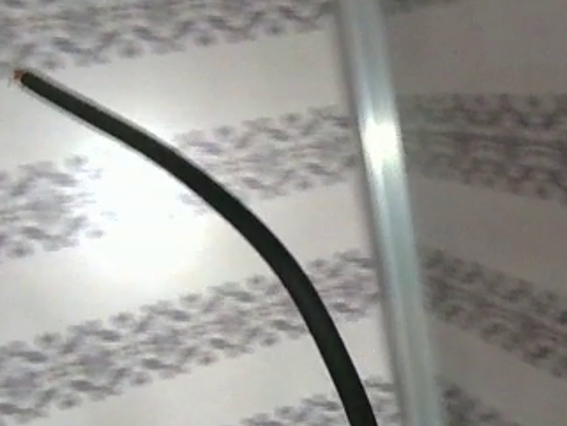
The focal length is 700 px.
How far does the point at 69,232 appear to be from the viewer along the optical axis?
0.582m

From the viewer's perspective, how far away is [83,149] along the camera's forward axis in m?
0.576

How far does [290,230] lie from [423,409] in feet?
0.743

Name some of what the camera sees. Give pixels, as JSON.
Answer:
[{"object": "single black cable", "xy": [285, 266]}]

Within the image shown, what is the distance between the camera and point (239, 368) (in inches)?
25.24

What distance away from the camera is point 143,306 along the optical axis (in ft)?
1.992

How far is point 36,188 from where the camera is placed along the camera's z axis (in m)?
0.570

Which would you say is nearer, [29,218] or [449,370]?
[29,218]

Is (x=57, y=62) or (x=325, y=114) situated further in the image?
(x=325, y=114)

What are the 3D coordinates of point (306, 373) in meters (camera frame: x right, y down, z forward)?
(0.022, 0.155, 0.662)

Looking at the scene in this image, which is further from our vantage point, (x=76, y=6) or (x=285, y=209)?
(x=285, y=209)

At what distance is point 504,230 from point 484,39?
0.135 metres

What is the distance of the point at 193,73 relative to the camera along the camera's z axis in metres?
0.593

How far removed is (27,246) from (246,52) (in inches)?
9.29

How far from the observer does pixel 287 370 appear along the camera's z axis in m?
0.655

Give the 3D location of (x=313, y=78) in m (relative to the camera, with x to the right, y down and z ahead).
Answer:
(0.028, -0.117, 0.622)

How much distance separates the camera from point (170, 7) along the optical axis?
58.1cm

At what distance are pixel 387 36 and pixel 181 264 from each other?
0.262 meters
